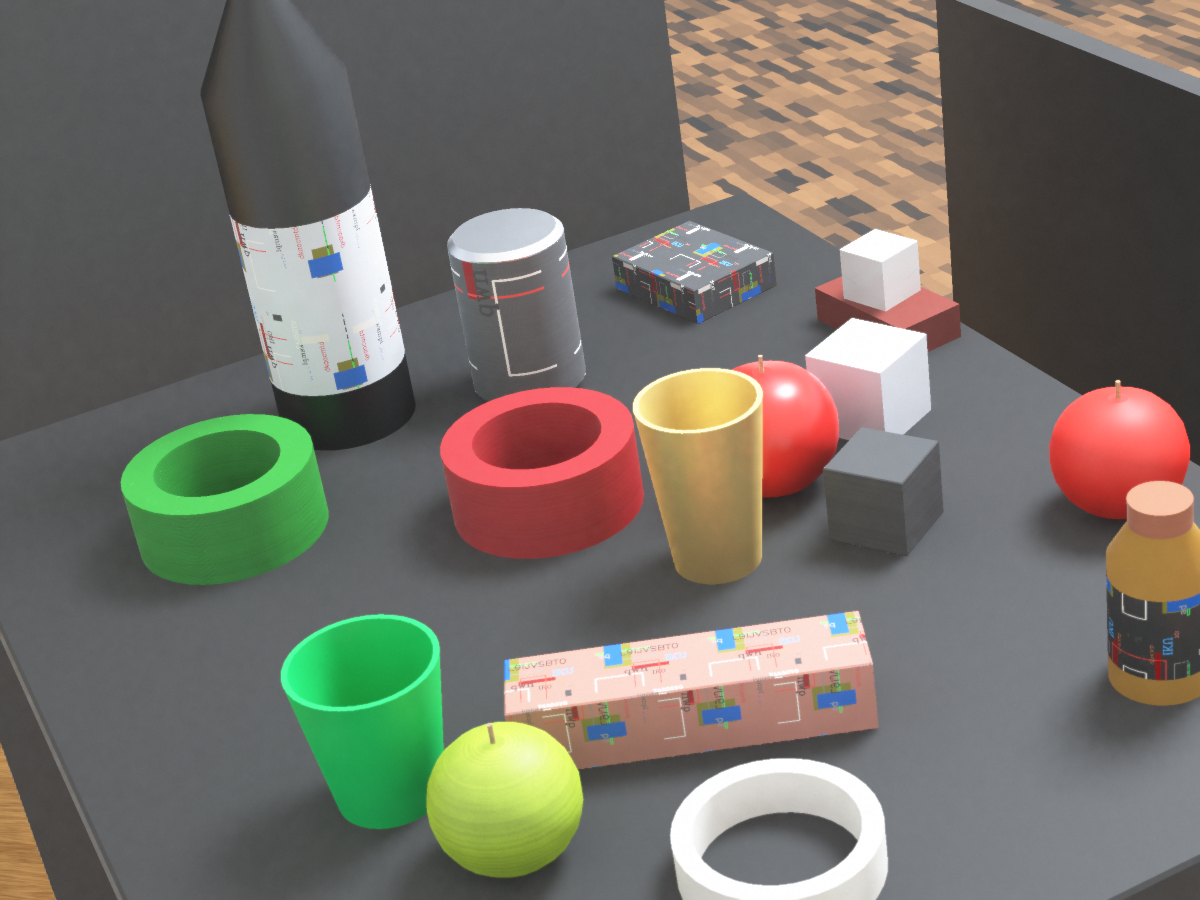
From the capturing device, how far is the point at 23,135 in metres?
1.46

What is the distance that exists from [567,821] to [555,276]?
46.2cm

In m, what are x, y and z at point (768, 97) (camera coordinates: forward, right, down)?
(4.284, 0.343, -0.718)

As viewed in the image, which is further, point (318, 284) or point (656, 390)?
point (318, 284)

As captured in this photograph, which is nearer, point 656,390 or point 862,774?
point 862,774

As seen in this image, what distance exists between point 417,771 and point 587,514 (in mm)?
238

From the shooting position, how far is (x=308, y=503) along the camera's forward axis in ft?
4.04

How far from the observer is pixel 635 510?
121.6cm

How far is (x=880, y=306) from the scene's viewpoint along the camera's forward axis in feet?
4.41

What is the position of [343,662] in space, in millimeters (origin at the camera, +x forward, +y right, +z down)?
(1024, -125, 103)

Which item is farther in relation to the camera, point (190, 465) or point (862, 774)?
point (190, 465)

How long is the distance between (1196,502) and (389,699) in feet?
1.55

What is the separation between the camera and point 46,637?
1192 millimetres

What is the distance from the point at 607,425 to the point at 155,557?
274 millimetres

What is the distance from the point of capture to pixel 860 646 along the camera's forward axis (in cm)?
101.3

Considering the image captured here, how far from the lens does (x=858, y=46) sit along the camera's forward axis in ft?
14.65

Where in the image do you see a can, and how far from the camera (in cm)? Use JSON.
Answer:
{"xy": [516, 302], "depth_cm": 130.6}

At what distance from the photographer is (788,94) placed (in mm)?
4283
